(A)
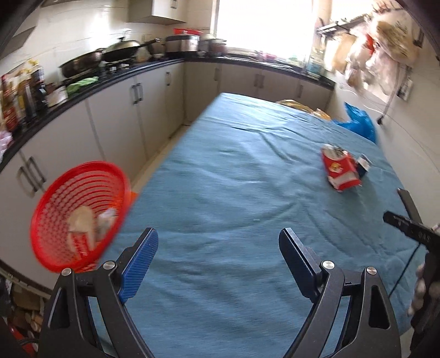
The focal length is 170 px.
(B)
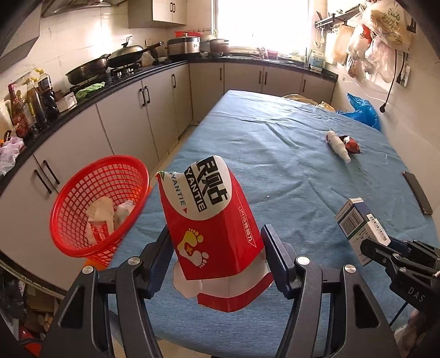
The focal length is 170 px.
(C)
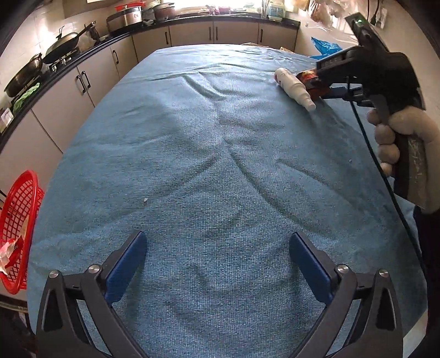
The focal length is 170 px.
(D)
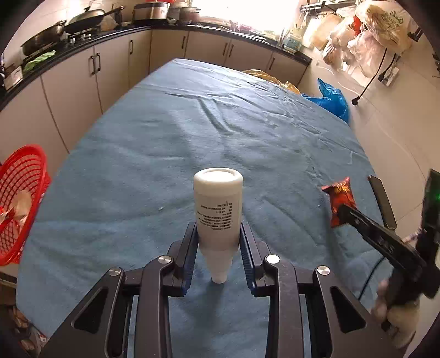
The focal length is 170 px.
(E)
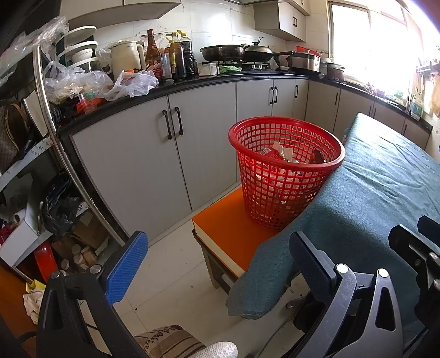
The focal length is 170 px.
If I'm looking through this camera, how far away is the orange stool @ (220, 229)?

The orange stool @ (220, 229) sits 34.2 centimetres from the camera.

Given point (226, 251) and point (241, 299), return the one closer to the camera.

In the comparison between point (226, 251) and point (241, 299), the closer to the camera is point (241, 299).

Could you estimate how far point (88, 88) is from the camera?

From the viewpoint of this photo, point (88, 88) is 42.0 centimetres away.

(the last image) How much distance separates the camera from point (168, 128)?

The estimated depth of point (168, 128) from the camera is 63.7 centimetres.

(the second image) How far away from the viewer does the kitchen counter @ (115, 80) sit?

The photo places the kitchen counter @ (115, 80) at a depth of 72.9 centimetres.

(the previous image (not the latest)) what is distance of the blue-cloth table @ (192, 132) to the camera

From where the picture was taken, the blue-cloth table @ (192, 132) is about 23.7 centimetres away.

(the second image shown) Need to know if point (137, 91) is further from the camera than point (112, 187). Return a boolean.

True

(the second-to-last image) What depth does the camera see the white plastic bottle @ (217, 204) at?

Measured from the camera, the white plastic bottle @ (217, 204) is 9.2 centimetres away.

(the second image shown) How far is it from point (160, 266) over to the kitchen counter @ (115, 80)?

Taking depth into account, point (160, 266) and the kitchen counter @ (115, 80) are 109.4 centimetres apart.

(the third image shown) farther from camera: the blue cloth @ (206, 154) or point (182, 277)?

Of the blue cloth @ (206, 154) and point (182, 277), the camera is farther from the blue cloth @ (206, 154).

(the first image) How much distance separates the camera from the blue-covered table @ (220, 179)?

The depth of the blue-covered table @ (220, 179) is 24.8 centimetres.

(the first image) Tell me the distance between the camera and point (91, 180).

Point (91, 180) lies at roughly 25.9 centimetres from the camera.

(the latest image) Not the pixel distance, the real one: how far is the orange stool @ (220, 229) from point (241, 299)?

The direct distance between the orange stool @ (220, 229) and point (241, 299) works out to 16.0 centimetres.

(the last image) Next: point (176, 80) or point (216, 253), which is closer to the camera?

Of point (176, 80) and point (216, 253), nearest the camera position is point (216, 253).

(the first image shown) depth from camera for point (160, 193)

The range from the camera to point (160, 193) is 21.8 centimetres.

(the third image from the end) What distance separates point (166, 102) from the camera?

The camera is separated from point (166, 102) by 19.9 centimetres.

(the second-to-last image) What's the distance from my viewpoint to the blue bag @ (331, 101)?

Measured from the camera, the blue bag @ (331, 101) is 64.9 centimetres away.

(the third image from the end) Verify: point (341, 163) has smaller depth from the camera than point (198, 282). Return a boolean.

False

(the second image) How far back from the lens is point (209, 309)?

Point (209, 309) lies at roughly 12.6 centimetres from the camera.

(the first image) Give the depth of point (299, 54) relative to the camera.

Point (299, 54) appears at a camera distance of 136.9 centimetres.

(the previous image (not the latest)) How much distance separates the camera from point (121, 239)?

The z-distance from the camera to point (121, 239) is 13.3 centimetres.

